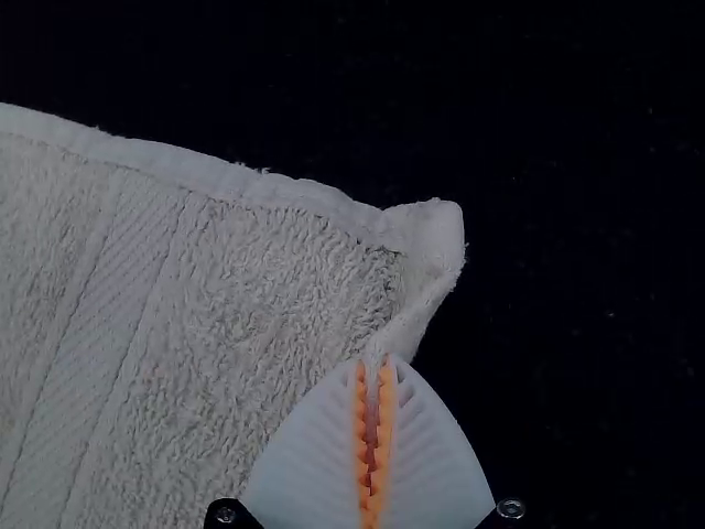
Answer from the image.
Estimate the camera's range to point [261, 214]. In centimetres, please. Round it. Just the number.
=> 13
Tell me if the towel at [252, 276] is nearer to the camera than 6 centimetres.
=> No
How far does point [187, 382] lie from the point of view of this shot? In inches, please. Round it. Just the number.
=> 5
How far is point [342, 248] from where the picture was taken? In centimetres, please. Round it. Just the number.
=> 13
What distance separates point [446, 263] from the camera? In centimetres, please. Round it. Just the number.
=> 12
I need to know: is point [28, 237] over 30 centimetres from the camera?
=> No
